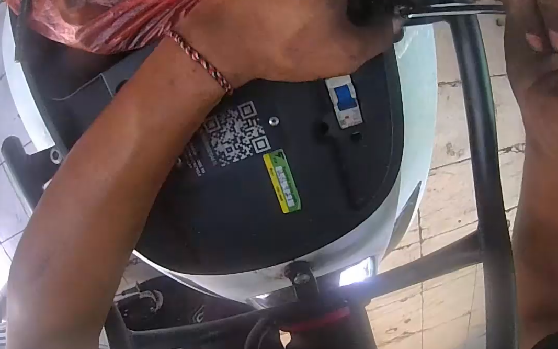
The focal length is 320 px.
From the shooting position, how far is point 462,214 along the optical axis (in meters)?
1.176

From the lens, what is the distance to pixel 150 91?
0.147 metres

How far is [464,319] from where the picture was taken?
145.2 cm

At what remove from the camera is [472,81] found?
188mm

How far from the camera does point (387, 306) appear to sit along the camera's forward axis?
1.321 metres

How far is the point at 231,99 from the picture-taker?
0.213 meters

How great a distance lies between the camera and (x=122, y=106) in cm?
15.1

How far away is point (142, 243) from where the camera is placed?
0.822 feet

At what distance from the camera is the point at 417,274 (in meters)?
0.268
